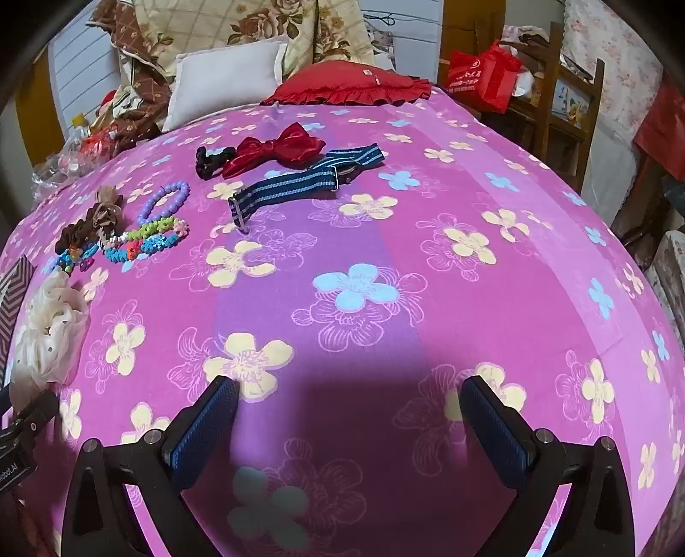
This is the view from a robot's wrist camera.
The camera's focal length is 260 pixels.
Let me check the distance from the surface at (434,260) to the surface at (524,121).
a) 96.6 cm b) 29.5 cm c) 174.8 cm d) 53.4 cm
a

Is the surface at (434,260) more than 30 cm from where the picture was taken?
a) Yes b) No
b

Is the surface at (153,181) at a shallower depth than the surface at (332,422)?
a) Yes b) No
b

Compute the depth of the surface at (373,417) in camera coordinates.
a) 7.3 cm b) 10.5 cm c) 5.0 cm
b

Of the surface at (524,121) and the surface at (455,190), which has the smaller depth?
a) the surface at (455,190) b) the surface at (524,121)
a

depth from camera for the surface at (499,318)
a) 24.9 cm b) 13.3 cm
b

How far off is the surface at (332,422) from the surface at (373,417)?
1.8 cm

